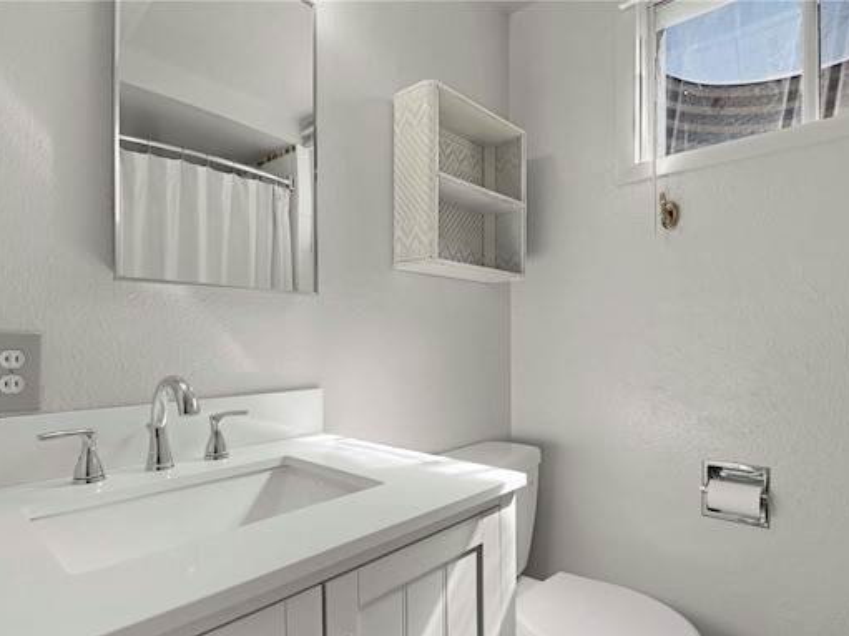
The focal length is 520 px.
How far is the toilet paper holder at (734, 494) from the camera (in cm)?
147.3
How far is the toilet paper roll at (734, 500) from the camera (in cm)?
144.7
